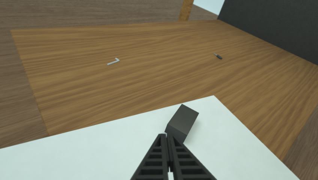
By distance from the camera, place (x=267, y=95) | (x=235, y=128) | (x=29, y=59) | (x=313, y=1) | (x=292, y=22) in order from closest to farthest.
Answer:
(x=235, y=128)
(x=29, y=59)
(x=267, y=95)
(x=313, y=1)
(x=292, y=22)

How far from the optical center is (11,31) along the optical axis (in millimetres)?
451

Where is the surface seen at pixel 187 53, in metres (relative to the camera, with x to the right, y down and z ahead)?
(0.097, -0.127, 0.575)

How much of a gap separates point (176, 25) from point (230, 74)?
403 millimetres

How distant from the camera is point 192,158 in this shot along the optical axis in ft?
0.390

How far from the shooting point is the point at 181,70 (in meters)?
0.477

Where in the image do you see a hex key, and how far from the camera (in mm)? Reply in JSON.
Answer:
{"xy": [114, 62], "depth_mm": 433}

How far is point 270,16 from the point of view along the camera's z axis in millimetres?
852

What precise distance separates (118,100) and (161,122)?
3.91 inches

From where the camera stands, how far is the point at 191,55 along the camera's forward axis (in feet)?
1.857

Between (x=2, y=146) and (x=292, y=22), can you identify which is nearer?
(x=292, y=22)

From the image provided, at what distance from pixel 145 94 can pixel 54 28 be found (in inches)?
15.16

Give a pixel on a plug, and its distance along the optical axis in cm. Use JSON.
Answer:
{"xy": [218, 56], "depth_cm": 59.4}

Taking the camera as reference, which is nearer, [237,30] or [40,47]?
[40,47]

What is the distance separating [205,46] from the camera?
664mm

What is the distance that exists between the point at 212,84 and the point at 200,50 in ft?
0.700

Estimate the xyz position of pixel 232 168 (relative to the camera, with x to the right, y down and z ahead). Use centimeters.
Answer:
(12.0, 12.8, 27.2)

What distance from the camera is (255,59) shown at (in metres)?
0.668

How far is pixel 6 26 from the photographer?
1919 mm

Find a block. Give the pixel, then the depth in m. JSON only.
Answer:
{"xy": [181, 122], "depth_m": 0.294}
